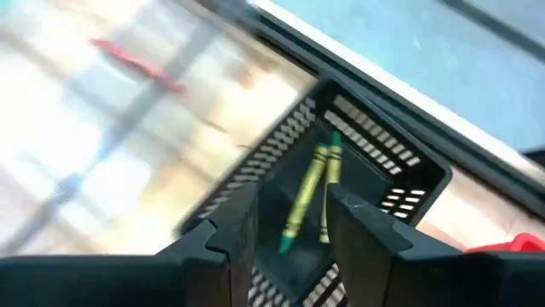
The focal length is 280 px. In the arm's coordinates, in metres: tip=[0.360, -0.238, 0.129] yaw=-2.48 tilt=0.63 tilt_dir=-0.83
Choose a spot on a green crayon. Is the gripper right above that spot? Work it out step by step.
Green crayon: at (305, 194)
Going straight down, the gripper lands at: (292, 215)
Offset right in the picture ≈ 0.010 m
Offset up in the picture ≈ 0.016 m
Picture right, in the arm's axes = (cos(yaw), sin(yaw)) = (cos(-2.48), sin(-2.48)) = (-0.789, -0.614)
Picture up, in the arm's axes = (-sin(yaw), cos(yaw)) = (0.614, -0.789)
Move = offset right * picture right + offset up * picture up = 0.010 * (-0.789, -0.614) + 0.016 * (0.614, -0.789) = (0.002, -0.019) m
Target = tip + move = (0.360, -0.238) + (0.002, -0.019) = (0.362, -0.257) m
Distance to move = sqrt(0.002^2 + (-0.019)^2) = 0.019 m
Lined up (within 0.02 m)? 0.019 < 0.02, so yes
